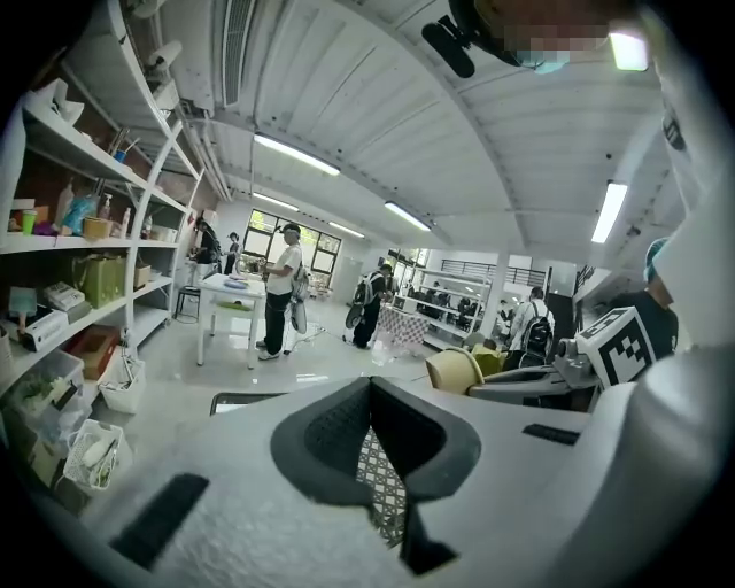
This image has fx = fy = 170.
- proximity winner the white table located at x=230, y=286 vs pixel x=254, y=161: the white table located at x=230, y=286
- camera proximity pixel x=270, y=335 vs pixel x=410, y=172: pixel x=270, y=335
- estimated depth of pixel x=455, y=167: 1.8 m
